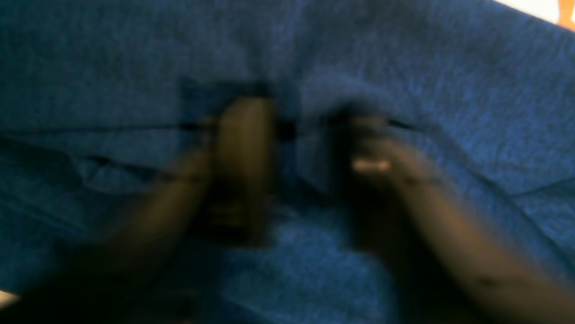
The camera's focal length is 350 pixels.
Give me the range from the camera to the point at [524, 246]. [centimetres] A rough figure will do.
Estimated at 13 cm.
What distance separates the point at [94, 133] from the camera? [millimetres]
Looks like 121 mm.
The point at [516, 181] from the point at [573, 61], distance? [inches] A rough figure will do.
Just about 2 in.
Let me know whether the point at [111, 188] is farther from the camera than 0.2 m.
no
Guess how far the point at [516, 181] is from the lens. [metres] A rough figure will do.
Its depth is about 0.13 m.
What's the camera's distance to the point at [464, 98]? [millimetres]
Depth: 117 mm.
